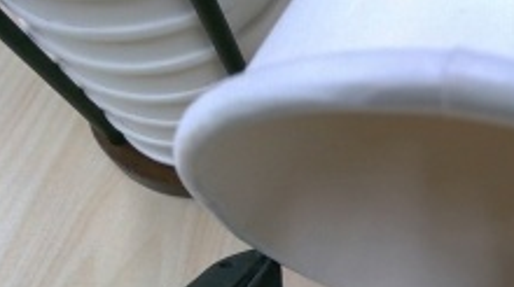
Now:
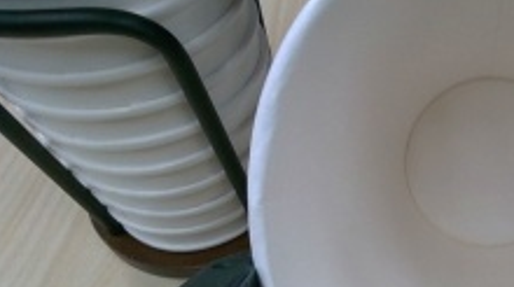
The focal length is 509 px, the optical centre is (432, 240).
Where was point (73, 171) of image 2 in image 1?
[61, 65]
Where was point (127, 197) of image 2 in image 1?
[121, 100]
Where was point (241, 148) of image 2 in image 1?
[249, 52]
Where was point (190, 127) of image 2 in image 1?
[186, 18]
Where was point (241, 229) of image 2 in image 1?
hidden
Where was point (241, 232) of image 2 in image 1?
hidden
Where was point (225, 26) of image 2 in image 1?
out of view
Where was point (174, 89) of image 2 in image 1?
out of view
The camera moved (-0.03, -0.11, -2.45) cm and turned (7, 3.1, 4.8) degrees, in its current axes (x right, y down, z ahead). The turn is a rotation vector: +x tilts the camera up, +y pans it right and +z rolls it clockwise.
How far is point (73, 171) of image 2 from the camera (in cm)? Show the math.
Same point in image 1: (61, 65)
Lens distortion: too large to triangulate
Depth ≈ 18.7 cm
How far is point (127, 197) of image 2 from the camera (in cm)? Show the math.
Same point in image 1: (121, 100)
Lens distortion: small
Corrected for the turn = (121, 100) rotated by (-7, -3.1, -4.8) degrees = (81, 189)
Shift in x = 81 - 127 = -46 px
Pixels from centre = 81 - 432 = -351 px
Depth = (focal length × move right - pixels from centre × move ahead) / shift = (509 × (-0.03) - (-351) × (-2.45)) / (-46) = (-15.27 - 859.95) / (-46) = -875.22 / (-46) = 19.0 cm
